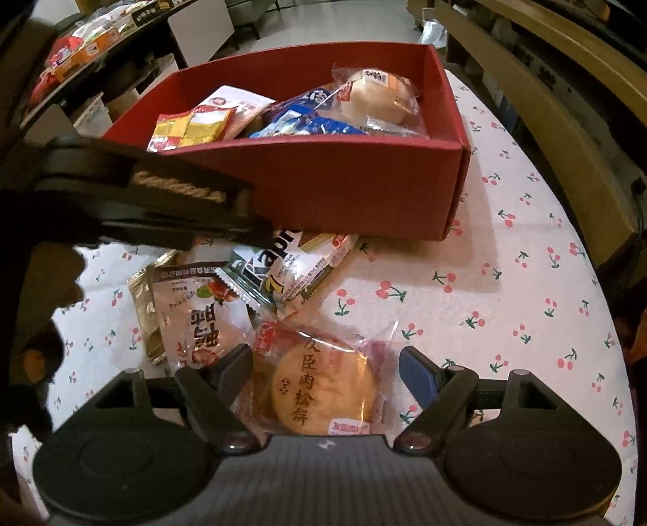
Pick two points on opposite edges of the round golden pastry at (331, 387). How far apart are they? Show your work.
True size ≈ 4.6 cm
Edge pixels: (271, 387), (375, 387)
Size in the image = 375 − 271 = 104 px
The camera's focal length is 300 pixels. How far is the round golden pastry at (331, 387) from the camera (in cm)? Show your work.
Depth = focal length × true size / size in the image = 300 × 4.6 / 104 = 13.3 cm
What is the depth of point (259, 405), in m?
0.129
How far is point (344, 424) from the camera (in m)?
0.119
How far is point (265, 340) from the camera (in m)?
0.139
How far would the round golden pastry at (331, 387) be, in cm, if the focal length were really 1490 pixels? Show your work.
Depth = focal length × true size / size in the image = 1490 × 4.6 / 104 = 65.9 cm
